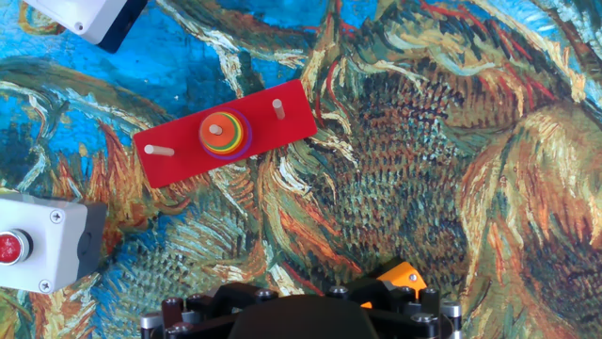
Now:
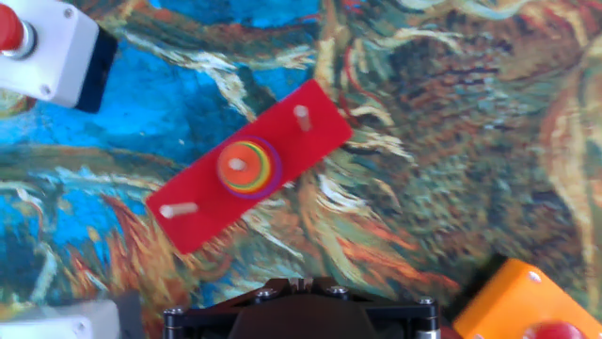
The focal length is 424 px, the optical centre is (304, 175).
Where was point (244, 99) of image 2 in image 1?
[237, 78]
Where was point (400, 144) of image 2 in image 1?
[351, 151]
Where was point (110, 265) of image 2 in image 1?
[90, 178]
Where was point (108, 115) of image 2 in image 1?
[122, 58]
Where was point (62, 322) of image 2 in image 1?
[43, 209]
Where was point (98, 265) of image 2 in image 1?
[80, 176]
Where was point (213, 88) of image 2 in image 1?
[216, 62]
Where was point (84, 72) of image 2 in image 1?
[113, 17]
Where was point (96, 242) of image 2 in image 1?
[83, 157]
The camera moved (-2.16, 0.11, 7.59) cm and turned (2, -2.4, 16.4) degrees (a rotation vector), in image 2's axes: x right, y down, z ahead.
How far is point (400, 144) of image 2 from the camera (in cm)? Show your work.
Same point in image 1: (351, 151)
Lens distortion: small
With the camera's turn undone = (351, 151) rotated by (-2, 2.4, -16.4) degrees = (362, 151)
Parallax in x = 362 − 400 = -38 px
Pixels from centre = 362 − 304 = 58 px
Depth = (focal length × move right − pixels from centre × move ahead) ÷ parallax = (424 × (-2.16) − 58 × 7.59) ÷ (-38) = (-915.84 − 440.22) ÷ (-38) = -1356.06 ÷ (-38) = 35.7 cm
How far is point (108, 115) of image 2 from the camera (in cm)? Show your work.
Same point in image 1: (122, 58)
Lens distortion: small
With the camera's turn undone = (122, 58) rotated by (-2, 2.4, -16.4) degrees = (121, 128)
Parallax in x = 121 − 108 = 13 px
Pixels from centre = 121 − 304 = -183 px
Depth = (focal length × move right − pixels from centre × move ahead) ÷ parallax = (424 × (-2.16) − (-183) × 7.59) ÷ 13 = (-915.84 − (-1388.97)) ÷ 13 = 473.13 ÷ 13 = 36.4 cm
